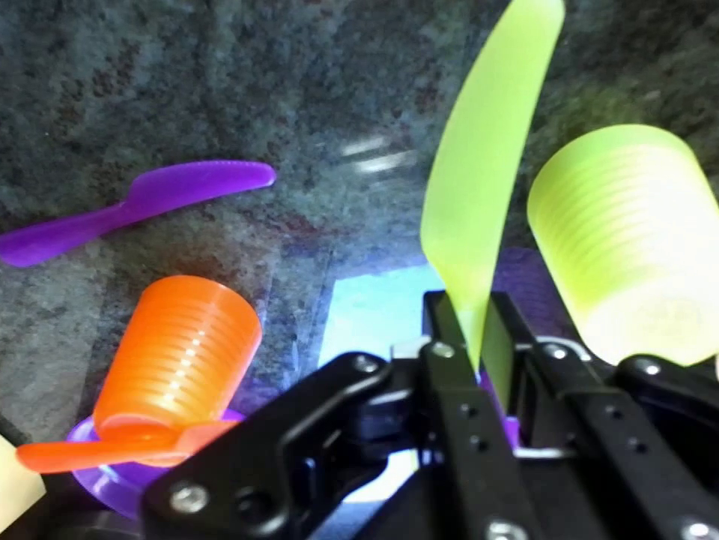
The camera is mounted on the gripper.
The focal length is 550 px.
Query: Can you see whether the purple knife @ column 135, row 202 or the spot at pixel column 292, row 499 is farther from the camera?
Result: Farther: the purple knife @ column 135, row 202
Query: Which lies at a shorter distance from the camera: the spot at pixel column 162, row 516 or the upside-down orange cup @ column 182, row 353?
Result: The spot at pixel column 162, row 516 is closer to the camera.
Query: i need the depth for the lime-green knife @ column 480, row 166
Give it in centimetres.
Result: Approximately 13.7cm.
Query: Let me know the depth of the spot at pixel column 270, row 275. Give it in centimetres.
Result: Somewhere near 31.1cm.
